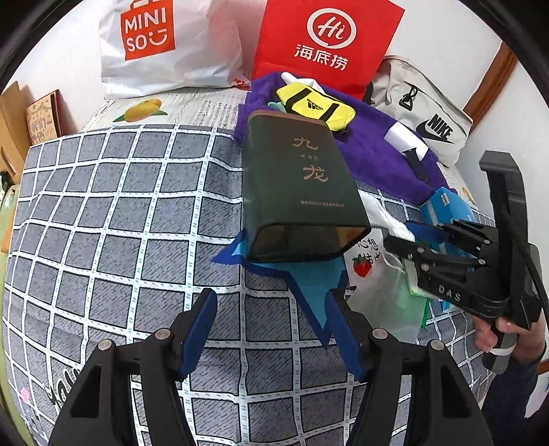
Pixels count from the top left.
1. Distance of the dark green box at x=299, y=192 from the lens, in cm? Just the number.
12.6
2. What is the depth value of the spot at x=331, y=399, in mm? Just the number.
122
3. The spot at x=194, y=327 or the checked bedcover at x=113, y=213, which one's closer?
spot at x=194, y=327
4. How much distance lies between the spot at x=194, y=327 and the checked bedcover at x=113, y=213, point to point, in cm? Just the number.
14.4
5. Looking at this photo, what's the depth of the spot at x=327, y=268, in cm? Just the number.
17.6
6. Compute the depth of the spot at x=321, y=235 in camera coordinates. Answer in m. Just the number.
0.133
